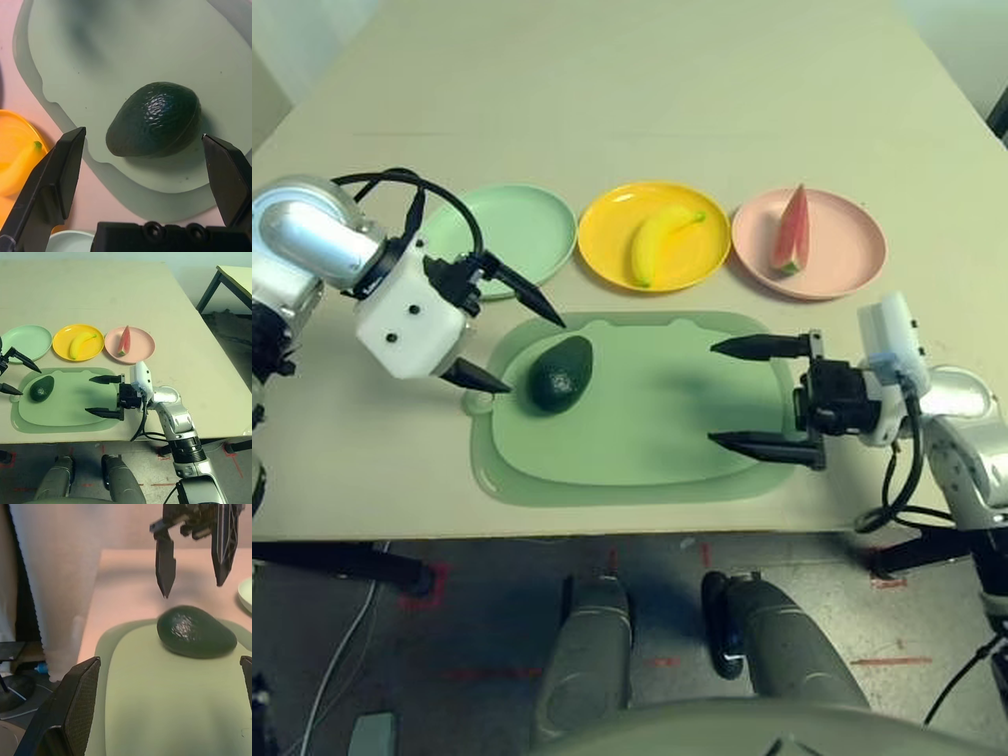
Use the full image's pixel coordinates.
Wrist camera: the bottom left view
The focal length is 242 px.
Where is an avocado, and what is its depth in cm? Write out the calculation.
Position in the image: (195, 631)
Endpoints: (157, 623), (237, 643)
Span in the image = sqrt((237 - 157)^2 + (643 - 623)^2) = 82 px
Actual span ≈ 9.6 cm
Distance = focal length * actual span / span in the image = 242 * 9.6 / 82 = 28.3 cm
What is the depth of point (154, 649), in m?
0.30
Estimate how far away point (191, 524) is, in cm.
27.6
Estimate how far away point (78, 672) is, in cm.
10.4
